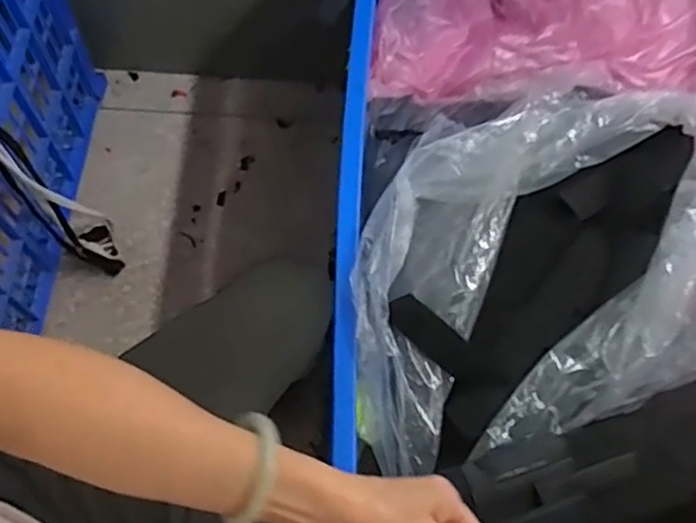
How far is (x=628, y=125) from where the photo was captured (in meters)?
0.650

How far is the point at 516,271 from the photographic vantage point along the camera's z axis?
70.0 cm

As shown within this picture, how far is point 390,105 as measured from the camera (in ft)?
2.670

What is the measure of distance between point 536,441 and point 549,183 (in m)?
0.254

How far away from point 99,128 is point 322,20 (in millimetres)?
434

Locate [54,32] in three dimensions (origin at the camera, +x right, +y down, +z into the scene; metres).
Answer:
(-0.450, -0.352, 0.992)

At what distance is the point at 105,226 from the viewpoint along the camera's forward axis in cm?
104.9

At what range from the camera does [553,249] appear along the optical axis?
0.713m

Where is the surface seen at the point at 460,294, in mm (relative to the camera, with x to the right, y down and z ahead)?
(114, 35, 699)

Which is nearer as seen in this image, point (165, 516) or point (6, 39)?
point (165, 516)

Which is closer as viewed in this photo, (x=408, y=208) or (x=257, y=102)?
(x=408, y=208)

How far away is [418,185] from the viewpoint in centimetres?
70.9

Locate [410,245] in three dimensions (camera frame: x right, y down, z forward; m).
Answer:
(0.064, -0.016, 0.712)

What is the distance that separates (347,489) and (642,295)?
40.5 cm

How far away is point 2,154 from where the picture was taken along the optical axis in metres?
0.786

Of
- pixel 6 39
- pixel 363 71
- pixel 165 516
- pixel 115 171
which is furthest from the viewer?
pixel 115 171

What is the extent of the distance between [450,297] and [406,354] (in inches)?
2.88

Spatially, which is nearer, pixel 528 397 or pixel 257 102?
pixel 528 397

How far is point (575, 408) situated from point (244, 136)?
0.763 meters

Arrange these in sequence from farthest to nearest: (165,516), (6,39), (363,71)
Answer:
(6,39) > (363,71) > (165,516)

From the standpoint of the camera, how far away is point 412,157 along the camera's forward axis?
687 millimetres

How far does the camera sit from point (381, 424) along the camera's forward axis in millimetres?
667

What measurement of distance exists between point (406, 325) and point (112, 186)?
672 mm
